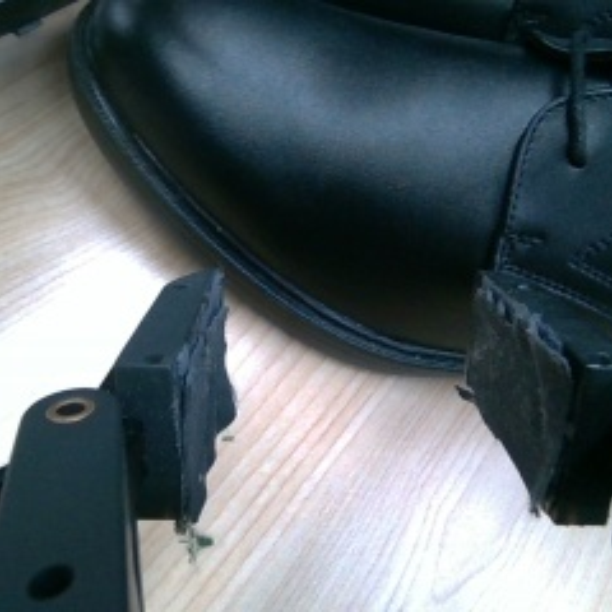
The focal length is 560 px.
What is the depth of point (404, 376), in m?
0.193
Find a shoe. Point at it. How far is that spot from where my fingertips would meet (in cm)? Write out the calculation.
Where the fingertips would meet: at (343, 315), depth ≈ 11.2 cm
Shoe: at (386, 159), depth ≈ 15.1 cm
Ahead = object depth - fingertip depth = 15.1 - 11.2 = 3.9 cm
Right of the fingertips ≈ 1.5 cm
Down from the fingertips ≈ -4.2 cm
Total distance = sqrt(ahead^2 + right^2 + down^2) = sqrt(3.9^2 + 1.5^2 + (-4.2)^2) = 5.9 cm
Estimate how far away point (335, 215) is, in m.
0.156
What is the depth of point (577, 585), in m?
0.188
